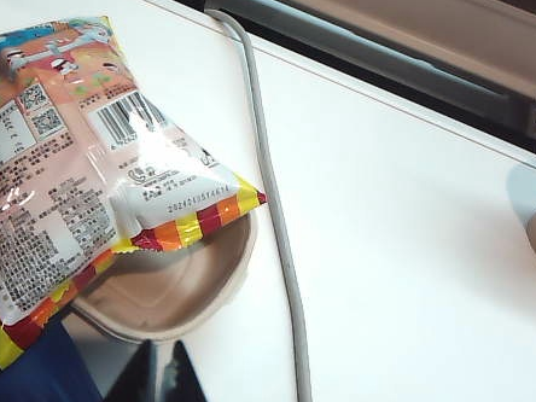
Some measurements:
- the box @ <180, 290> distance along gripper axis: 17.1 centimeters.
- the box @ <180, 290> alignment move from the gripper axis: 1.3 centimeters left, 16.7 centimeters down.
